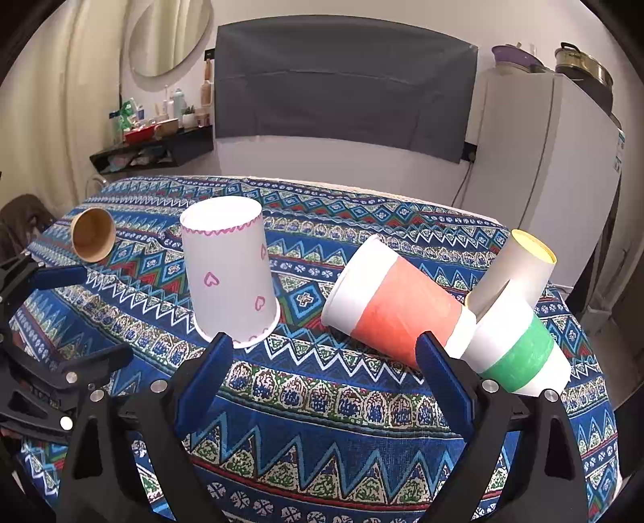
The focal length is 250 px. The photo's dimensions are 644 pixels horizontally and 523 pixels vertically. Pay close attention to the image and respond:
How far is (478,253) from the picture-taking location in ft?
0.943

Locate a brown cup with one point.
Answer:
[93,234]

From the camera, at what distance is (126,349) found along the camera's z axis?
0.356 feet

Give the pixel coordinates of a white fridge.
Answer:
(564, 169)

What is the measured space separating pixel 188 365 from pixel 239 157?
1.199 metres

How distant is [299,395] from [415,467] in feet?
0.294

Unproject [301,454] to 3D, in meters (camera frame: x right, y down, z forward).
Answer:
(-0.011, 0.108, 0.113)

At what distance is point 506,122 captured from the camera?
0.608 metres

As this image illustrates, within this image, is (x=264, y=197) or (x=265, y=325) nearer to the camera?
(x=265, y=325)

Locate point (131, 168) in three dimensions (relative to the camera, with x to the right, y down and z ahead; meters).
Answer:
(-0.895, -0.471, 0.842)

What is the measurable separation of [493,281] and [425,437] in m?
0.145

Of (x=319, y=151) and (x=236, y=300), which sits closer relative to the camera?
(x=236, y=300)

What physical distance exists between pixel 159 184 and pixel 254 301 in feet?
1.489

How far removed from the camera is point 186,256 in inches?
5.42

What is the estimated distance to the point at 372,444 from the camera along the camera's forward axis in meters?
0.119

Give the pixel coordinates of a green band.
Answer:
(519,350)

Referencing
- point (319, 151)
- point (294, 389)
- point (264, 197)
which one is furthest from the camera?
point (319, 151)

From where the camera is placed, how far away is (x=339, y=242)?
0.297 meters

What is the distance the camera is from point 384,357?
0.172 m

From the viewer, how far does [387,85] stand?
78.9 cm

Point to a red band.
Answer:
[397, 312]
